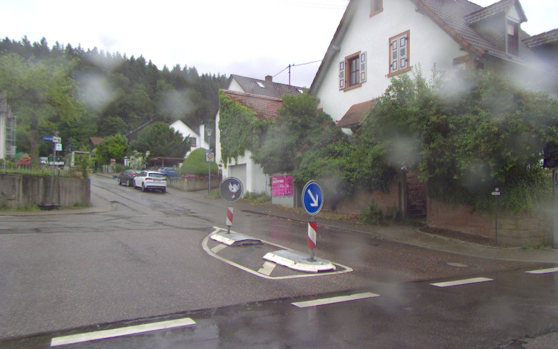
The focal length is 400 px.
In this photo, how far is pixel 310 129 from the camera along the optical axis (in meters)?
19.7

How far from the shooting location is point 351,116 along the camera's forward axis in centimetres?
1827

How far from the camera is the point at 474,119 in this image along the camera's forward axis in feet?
39.3

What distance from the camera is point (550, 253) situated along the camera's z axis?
10735 millimetres

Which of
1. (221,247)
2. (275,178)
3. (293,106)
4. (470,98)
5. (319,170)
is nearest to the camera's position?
(221,247)

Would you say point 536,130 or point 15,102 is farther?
point 15,102

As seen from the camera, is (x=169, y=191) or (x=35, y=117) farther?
(x=169, y=191)

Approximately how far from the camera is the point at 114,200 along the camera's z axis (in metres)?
21.6

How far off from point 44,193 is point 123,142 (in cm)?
4813

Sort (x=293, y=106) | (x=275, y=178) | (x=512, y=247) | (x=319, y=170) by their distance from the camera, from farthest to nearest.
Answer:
1. (x=275, y=178)
2. (x=293, y=106)
3. (x=319, y=170)
4. (x=512, y=247)

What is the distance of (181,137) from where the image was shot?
187 feet

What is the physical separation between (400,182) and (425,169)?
3.36 m

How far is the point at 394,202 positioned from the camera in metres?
15.4

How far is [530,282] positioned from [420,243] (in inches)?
142

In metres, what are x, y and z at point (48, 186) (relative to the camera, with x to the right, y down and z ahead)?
(-9.75, 0.49, 16.36)

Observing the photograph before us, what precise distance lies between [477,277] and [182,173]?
23.5 meters

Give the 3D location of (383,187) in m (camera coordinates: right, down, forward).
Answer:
(4.07, 0.50, 15.75)

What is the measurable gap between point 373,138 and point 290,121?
6952mm

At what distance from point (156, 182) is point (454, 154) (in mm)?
23030

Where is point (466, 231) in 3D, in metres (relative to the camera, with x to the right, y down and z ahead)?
(6.02, 1.77, 13.08)

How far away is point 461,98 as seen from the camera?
12.2m

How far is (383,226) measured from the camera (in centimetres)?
1406

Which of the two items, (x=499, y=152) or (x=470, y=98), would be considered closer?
(x=499, y=152)
